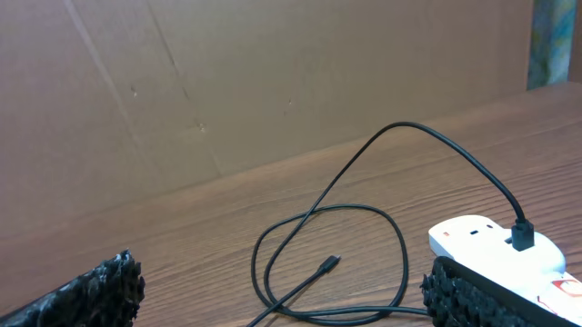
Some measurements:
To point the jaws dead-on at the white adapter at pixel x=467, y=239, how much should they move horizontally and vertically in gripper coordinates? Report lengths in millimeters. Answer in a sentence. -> The sideways and vertical offset from the gripper's axis to the white adapter at pixel x=467, y=239 is 173 mm to the right and 115 mm down.
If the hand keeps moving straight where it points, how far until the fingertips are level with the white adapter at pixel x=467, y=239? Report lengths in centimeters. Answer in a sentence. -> Along the tool axis, the white adapter at pixel x=467, y=239 sits beyond the tool tip by 15.7 cm.
